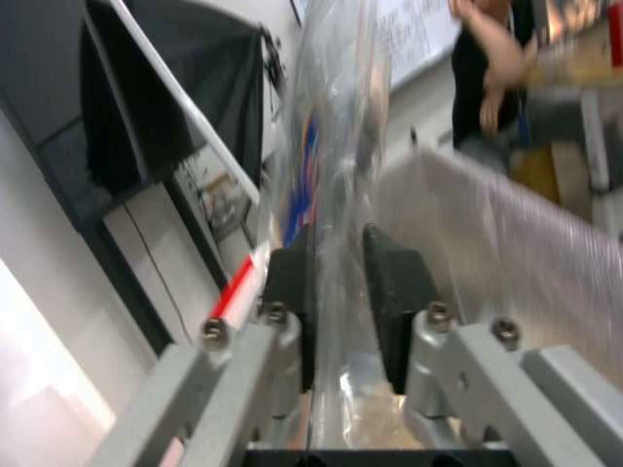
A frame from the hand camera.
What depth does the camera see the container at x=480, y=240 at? 22.9 centimetres.
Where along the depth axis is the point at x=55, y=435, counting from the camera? 69.0 centimetres.
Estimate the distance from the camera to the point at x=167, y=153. Roughly 104.0 centimetres from the viewpoint.
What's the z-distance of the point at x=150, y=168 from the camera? It's roughly 93.0 centimetres from the lens.
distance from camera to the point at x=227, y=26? The camera is 111.4 centimetres from the point at x=227, y=26.
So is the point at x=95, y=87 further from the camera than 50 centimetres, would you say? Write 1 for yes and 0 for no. 1
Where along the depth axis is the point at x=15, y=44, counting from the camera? I'd say 66.9 centimetres.
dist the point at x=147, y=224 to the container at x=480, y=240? Around 105.4 centimetres.
